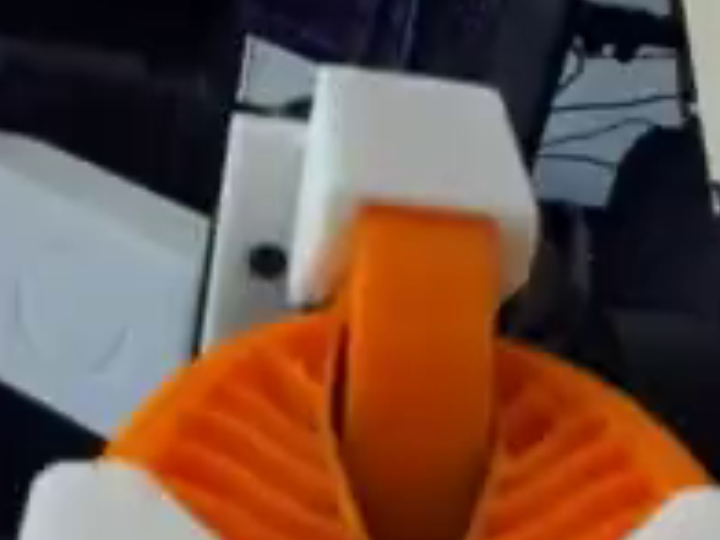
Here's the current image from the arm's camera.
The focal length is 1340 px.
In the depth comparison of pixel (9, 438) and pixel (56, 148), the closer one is pixel (56, 148).
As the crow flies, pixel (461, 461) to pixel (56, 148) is eighteen centimetres.
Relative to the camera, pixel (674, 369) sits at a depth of forty-one centimetres.
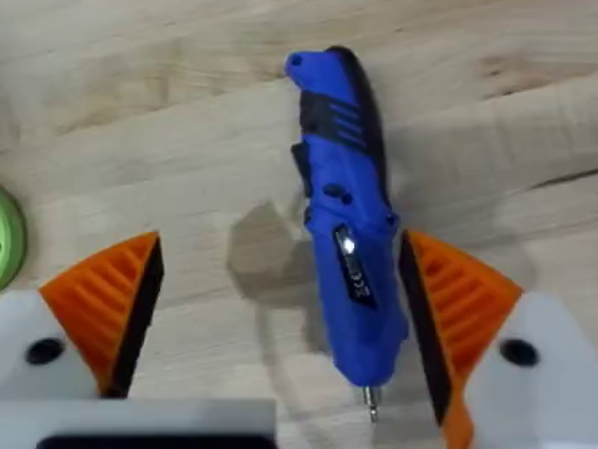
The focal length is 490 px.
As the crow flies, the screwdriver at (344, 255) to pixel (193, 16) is twenty centimetres.
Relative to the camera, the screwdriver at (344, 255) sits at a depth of twenty-eight centimetres.
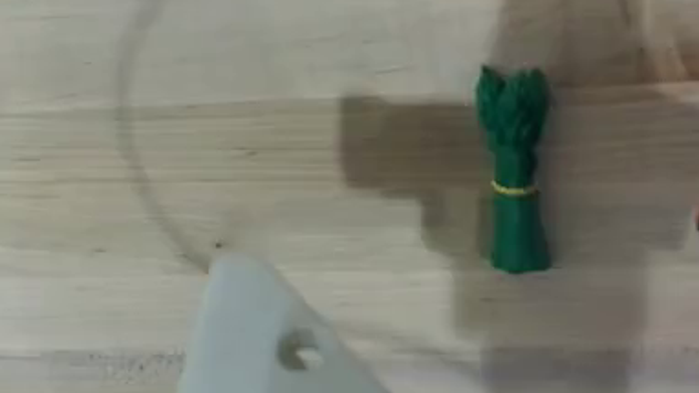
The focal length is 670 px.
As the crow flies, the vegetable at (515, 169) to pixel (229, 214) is fifteen centimetres.
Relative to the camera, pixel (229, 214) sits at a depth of thirty-five centimetres.
